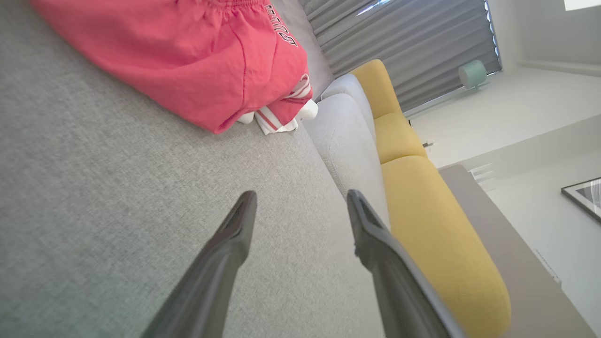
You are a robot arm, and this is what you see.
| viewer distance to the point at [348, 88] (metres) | 1.7 |
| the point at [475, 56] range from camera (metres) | 3.0 |
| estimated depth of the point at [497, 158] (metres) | 1.7 |
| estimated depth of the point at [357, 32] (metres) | 3.1 |
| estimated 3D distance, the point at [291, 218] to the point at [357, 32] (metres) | 3.7 |
